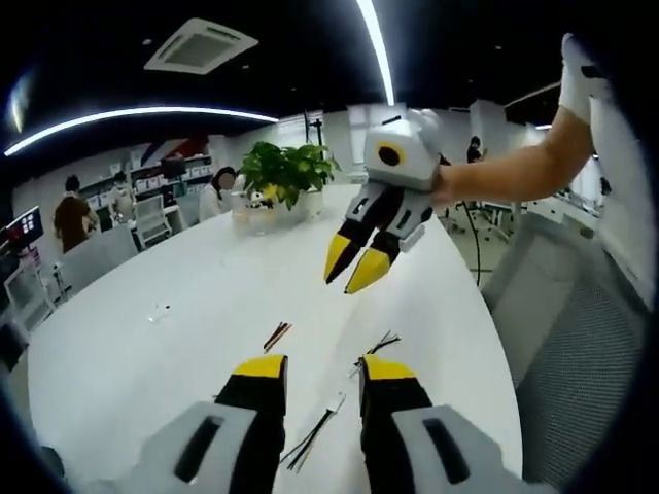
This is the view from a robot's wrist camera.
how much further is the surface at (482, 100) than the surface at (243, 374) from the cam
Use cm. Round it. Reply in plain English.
The difference in camera distance, the surface at (482, 100) minus the surface at (243, 374), is 288cm.

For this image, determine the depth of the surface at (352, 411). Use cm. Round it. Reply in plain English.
Along the camera's viewing axis, the surface at (352, 411) is 18cm out.

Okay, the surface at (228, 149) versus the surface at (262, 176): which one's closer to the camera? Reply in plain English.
In the comparison between the surface at (228, 149) and the surface at (262, 176), the closer to the camera is the surface at (262, 176).

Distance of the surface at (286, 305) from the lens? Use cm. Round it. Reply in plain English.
The z-distance from the camera to the surface at (286, 305) is 36cm.

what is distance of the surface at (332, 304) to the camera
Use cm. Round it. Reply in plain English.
Seen from the camera, the surface at (332, 304) lies at a depth of 35cm.

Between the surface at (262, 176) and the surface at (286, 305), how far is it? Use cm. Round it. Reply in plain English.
The direct distance between the surface at (286, 305) and the surface at (262, 176) works out to 51cm.

